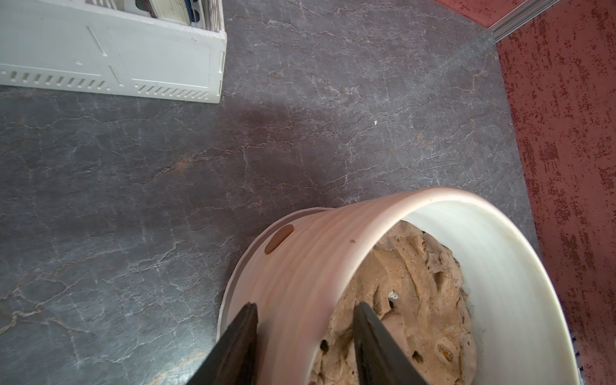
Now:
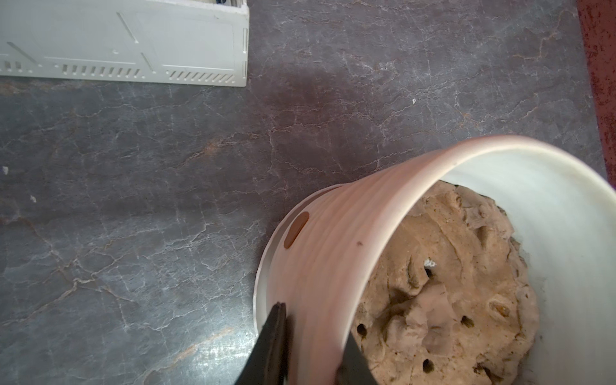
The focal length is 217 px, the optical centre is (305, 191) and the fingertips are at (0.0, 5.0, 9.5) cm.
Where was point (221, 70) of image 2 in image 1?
[194, 87]
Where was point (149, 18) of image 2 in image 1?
[122, 35]
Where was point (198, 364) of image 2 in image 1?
out of view
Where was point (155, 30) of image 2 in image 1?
[127, 46]
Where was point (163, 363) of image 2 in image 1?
out of view
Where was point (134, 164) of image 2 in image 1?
[95, 179]
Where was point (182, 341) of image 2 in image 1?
[147, 372]
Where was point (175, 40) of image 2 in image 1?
[148, 57]
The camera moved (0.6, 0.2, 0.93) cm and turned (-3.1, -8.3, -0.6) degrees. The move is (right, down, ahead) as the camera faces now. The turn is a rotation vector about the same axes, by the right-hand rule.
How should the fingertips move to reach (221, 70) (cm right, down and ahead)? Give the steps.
Match in image 1: (194, 87)
Lens distortion: small
Without the rotation = (194, 87) rotated by (3.1, 8.3, 0.6) degrees = (230, 78)
Parallax in x = 230 - 221 = 9 px, too small to triangulate
Depth ~ 20.7 cm
Right of the camera ~ -8.1 cm
Down from the camera ~ -10.8 cm
From the fingertips = (right, down, depth) - fingertips = (-8.1, -10.8, 20.7) - (0.0, 5.0, 9.5) = (-8.1, -15.8, 11.2) cm
Would the fingertips close on that exact spot? no
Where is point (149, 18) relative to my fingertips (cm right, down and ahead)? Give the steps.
Match in image 1: (122, 35)
Lens distortion: small
Without the rotation = (122, 35) rotated by (3.1, 8.3, 0.6) degrees = (166, 32)
Parallax in x = 166 - 149 = 17 px
Pixels from centre = 166 - 305 = -139 px
Depth = (focal length * move right - pixels from centre * move ahead) / parallax = (217 * 0.6 - (-139) * 0.93) / 17 = (130.2 - (-129.27)) / 17 = 259.47 / 17 = 15.3 cm
Right of the camera ~ -11.1 cm
Down from the camera ~ -11.5 cm
From the fingertips = (right, down, depth) - fingertips = (-11.1, -11.5, 15.3) - (0.0, 5.0, 9.5) = (-11.1, -16.5, 5.8) cm
Would the fingertips close on that exact spot? no
